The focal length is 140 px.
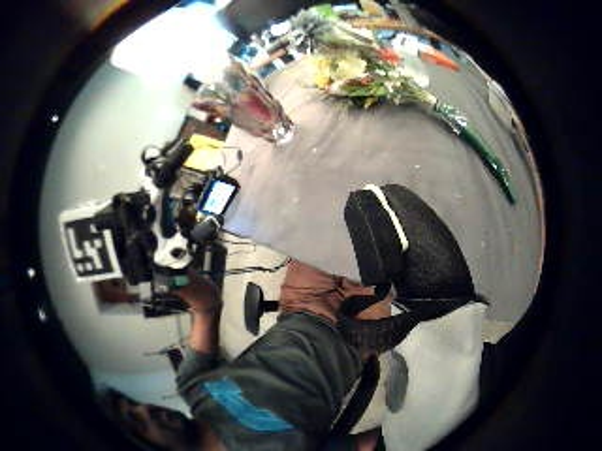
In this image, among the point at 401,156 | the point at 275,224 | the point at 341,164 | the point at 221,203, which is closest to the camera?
the point at 401,156

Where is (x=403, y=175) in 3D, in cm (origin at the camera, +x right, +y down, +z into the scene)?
(18.1, -9.6, 18.5)

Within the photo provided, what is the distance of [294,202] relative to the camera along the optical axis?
12.48 inches

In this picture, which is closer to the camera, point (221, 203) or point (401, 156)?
point (401, 156)

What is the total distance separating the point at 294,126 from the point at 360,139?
0.622 feet

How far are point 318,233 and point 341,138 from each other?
0.204 metres

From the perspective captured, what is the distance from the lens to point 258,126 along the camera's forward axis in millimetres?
274

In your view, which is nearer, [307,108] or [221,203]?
[307,108]

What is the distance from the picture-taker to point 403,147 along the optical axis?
181mm

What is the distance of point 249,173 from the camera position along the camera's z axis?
0.438 m

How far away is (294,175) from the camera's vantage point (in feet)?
1.058

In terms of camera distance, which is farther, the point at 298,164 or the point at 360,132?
the point at 298,164

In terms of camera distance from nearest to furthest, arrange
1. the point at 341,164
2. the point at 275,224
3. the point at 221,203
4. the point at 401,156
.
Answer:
the point at 401,156, the point at 341,164, the point at 275,224, the point at 221,203

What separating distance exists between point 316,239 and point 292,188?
0.133 metres

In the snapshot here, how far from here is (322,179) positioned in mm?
277

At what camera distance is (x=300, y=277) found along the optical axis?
485 millimetres

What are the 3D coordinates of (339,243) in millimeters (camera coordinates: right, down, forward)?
(85, 14, 247)

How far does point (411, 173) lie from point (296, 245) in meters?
0.251

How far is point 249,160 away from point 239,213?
0.183 metres

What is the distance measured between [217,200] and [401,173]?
0.508 meters

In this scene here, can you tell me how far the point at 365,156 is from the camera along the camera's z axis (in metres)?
0.224

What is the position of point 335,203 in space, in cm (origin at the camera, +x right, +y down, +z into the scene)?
(8.3, -5.8, 25.7)

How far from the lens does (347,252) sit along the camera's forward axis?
237 mm
